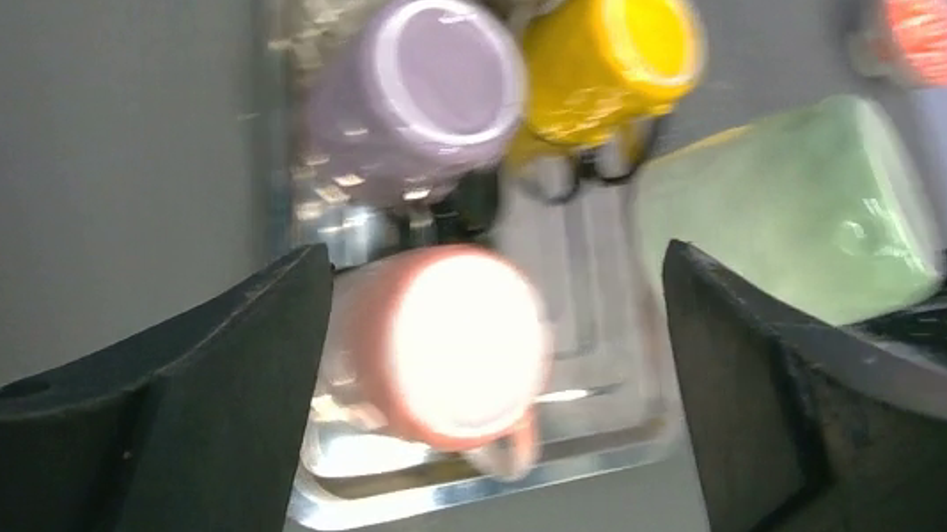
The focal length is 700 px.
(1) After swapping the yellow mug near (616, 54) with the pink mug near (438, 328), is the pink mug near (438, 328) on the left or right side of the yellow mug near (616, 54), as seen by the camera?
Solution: right
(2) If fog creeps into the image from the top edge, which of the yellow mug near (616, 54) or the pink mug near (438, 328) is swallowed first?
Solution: the yellow mug
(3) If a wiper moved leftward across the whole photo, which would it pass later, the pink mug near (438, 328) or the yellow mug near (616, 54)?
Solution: the pink mug
